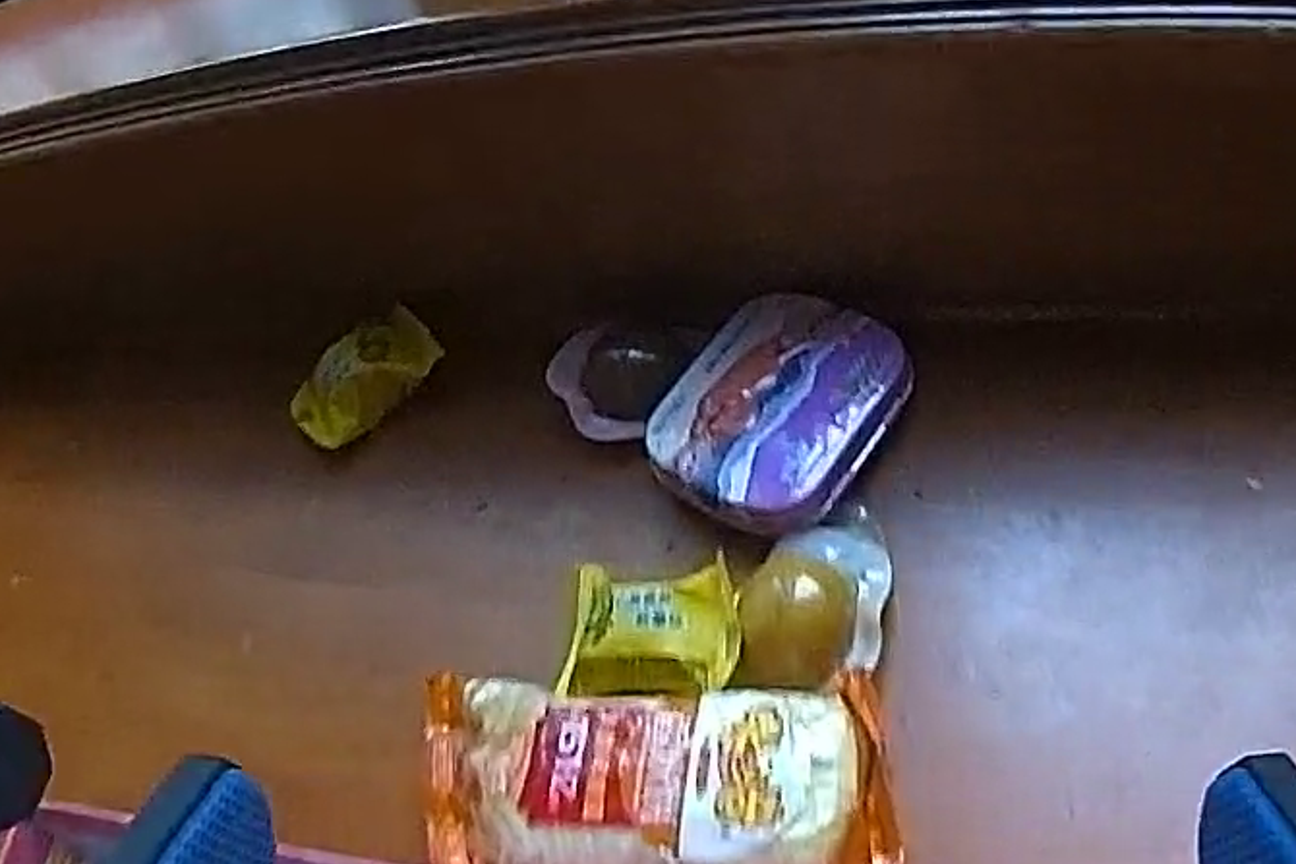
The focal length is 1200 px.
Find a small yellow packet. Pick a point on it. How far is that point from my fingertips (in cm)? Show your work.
Where the fingertips would meet: pixel (757, 761), depth ≈ 12.9 cm
Small yellow packet: pixel (376, 366), depth ≈ 32.2 cm
Ahead = object depth − fingertip depth = 32.2 − 12.9 = 19.3 cm
Right of the fingertips ≈ -10.4 cm
Down from the fingertips ≈ -5.5 cm
Distance = √(ahead² + right² + down²) = √(19.3² + (-10.4)² + (-5.5)²) = 22.6 cm
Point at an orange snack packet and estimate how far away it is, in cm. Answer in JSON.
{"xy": [732, 803], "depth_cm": 21.7}
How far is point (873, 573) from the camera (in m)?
0.256
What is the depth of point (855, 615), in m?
0.249
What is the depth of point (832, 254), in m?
0.295
